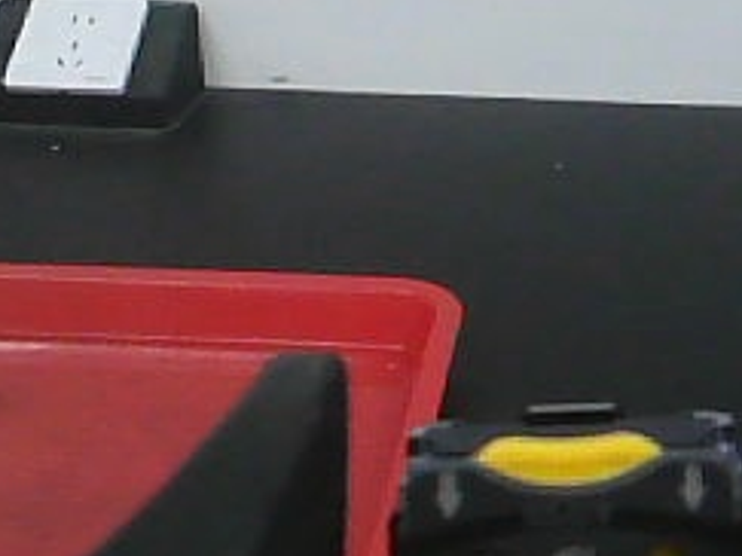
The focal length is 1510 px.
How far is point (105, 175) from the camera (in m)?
1.00
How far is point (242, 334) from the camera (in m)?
0.79
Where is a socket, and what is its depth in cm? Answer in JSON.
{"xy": [65, 59], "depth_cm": 108.4}
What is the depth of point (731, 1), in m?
1.11
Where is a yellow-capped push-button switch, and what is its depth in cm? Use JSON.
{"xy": [526, 456], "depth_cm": 11.2}
